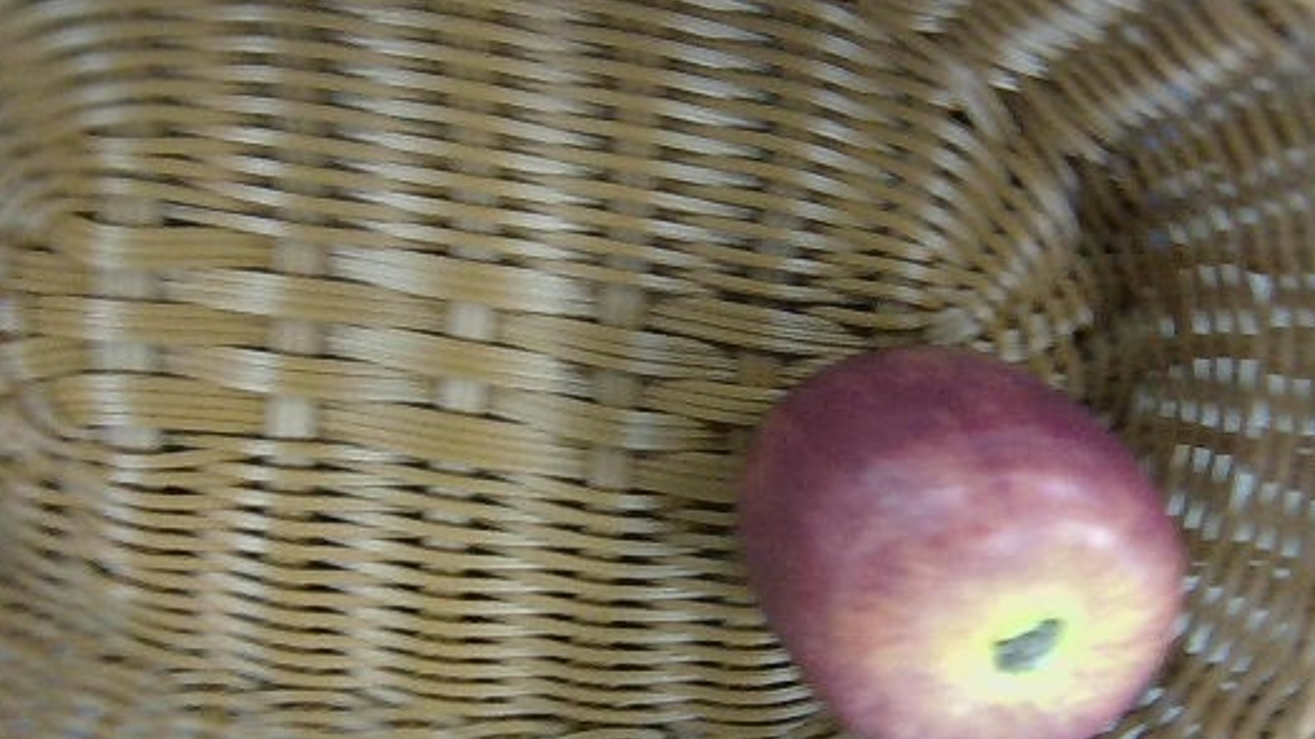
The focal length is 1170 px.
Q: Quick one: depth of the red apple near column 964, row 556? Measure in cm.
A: 20.1
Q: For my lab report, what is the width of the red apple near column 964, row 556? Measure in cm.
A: 7.3
